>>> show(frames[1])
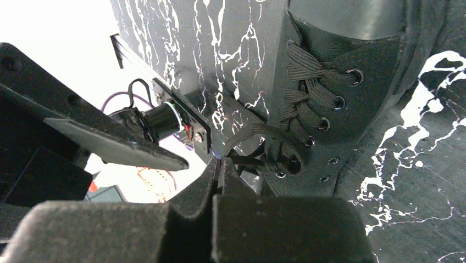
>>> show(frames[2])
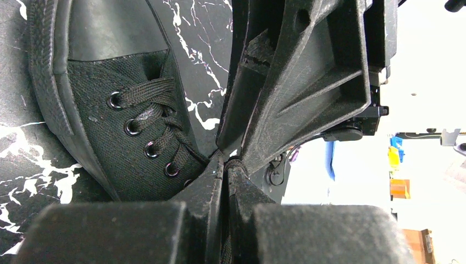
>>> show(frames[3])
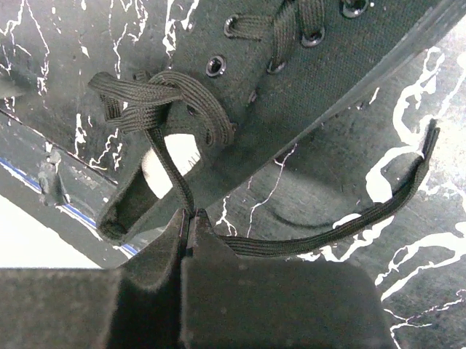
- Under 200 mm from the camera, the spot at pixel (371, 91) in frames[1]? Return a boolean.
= True
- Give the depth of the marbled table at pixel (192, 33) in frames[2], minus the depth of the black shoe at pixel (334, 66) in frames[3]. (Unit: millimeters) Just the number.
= 106
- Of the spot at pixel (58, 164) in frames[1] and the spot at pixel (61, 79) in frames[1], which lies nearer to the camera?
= spot at pixel (58, 164) in frames[1]
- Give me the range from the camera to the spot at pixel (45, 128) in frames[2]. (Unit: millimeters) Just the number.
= 129
